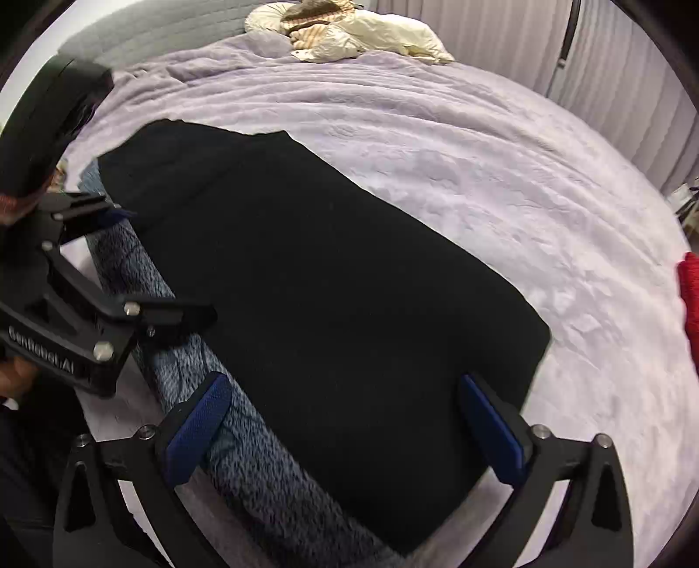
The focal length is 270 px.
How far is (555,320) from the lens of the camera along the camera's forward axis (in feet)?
0.468

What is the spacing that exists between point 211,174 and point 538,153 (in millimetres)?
439

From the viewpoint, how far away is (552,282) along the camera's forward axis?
161 millimetres

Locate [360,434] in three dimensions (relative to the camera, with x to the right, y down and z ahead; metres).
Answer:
(0.008, 0.057, 0.101)

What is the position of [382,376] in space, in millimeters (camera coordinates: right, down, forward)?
(18, 35, 113)

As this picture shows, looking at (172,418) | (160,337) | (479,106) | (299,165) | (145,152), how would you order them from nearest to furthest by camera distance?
(172,418)
(160,337)
(299,165)
(145,152)
(479,106)

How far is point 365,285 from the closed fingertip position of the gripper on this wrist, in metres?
0.043

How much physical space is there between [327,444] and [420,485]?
1.72 inches

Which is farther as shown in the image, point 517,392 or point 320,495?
point 517,392

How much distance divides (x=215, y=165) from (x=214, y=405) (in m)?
0.200

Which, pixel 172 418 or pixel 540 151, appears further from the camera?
pixel 540 151

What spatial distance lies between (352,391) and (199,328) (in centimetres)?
8.0

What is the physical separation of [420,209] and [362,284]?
10.0cm

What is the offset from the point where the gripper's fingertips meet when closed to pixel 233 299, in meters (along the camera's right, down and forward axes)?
(-0.057, -0.035, 0.002)

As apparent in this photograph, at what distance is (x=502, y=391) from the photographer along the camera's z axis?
10.7 cm

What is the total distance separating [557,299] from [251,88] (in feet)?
1.827

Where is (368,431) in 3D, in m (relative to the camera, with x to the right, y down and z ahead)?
(0.011, 0.056, 0.101)

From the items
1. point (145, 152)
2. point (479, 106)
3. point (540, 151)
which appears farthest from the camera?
point (479, 106)

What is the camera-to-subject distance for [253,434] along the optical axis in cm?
9.9

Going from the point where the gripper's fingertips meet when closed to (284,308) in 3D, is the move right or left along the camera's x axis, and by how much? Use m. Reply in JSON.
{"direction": "left", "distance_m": 0.029}

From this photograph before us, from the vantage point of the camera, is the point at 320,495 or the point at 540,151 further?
the point at 540,151

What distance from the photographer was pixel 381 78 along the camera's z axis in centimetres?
41.4

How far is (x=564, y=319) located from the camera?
14.3 centimetres

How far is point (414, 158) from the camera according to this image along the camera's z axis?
0.757ft

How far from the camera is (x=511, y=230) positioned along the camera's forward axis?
190 millimetres

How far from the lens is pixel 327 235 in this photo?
0.150 m

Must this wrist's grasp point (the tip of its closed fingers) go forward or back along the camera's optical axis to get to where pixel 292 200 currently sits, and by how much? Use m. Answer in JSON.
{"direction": "forward", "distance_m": 0.038}
